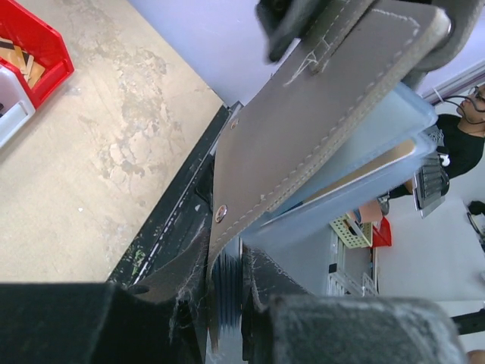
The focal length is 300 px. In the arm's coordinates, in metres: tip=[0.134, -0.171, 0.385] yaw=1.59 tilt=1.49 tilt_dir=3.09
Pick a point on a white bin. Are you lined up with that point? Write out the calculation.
White bin: at (19, 110)
Spot straight below the gripper: (43, 332)
Offset right in the picture ≈ -0.141 m
Offset up in the picture ≈ 0.267 m
Picture right, in the arm's axes = (cos(yaw), sin(yaw)) = (cos(1.59), sin(1.59)) = (-0.019, 1.000)
Picture up, in the arm's axes = (-sin(yaw), cos(yaw)) = (-1.000, -0.019)
Move = offset right × picture right + offset up × picture up = -0.141 × (-0.019, 1.000) + 0.267 × (-1.000, -0.019) = (-0.264, -0.146) m
New position = tip + move = (0.134, -0.171) + (-0.264, -0.146) = (-0.130, -0.317) m
Distance to move = √((-0.264)² + (-0.146)²) = 0.302 m
Lined up (within 0.02 m)? 0.302 ≥ 0.02, so no
